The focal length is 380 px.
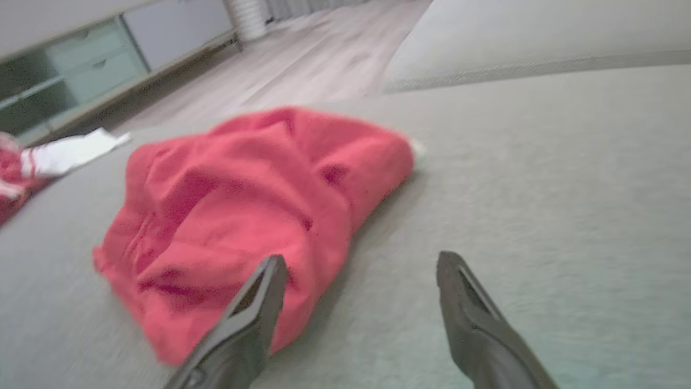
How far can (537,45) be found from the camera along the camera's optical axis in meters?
0.500

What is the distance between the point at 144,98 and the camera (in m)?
2.527

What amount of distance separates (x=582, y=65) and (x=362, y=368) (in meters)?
0.486

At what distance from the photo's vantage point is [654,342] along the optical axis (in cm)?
12.0

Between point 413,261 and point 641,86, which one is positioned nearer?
point 413,261

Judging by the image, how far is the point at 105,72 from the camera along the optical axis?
6.698 ft

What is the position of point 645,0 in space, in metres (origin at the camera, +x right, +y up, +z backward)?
(0.401, 0.261, -0.505)

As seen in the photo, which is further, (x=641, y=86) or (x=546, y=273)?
(x=641, y=86)

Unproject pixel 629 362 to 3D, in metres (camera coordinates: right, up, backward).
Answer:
(0.097, -0.057, -0.117)

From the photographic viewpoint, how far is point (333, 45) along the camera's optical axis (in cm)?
239.2

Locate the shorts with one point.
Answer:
[234,213]

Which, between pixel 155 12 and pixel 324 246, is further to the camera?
pixel 155 12

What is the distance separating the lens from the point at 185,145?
7.55 inches

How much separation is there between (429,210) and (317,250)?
0.239ft

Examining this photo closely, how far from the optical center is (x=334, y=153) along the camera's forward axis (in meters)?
0.202

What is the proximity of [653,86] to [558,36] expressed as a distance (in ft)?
0.892

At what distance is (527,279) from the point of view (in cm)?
15.3

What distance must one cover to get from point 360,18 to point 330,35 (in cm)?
40.5
